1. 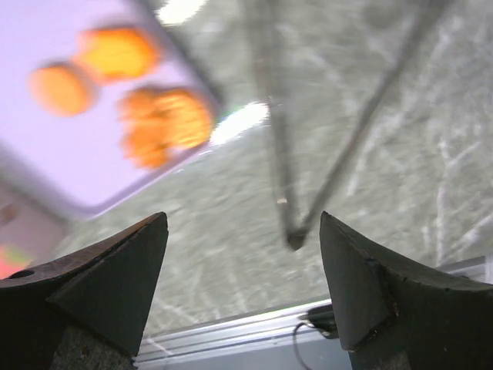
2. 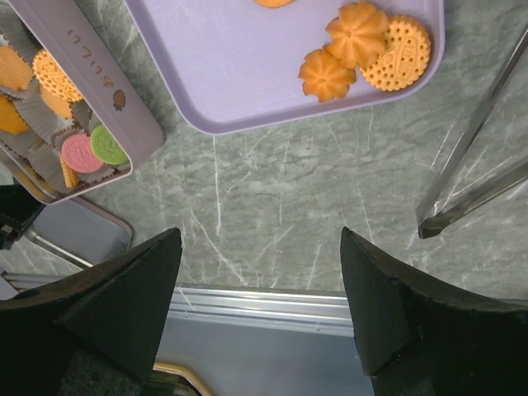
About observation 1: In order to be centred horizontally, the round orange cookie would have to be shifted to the right.
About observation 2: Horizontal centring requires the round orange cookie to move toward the left.
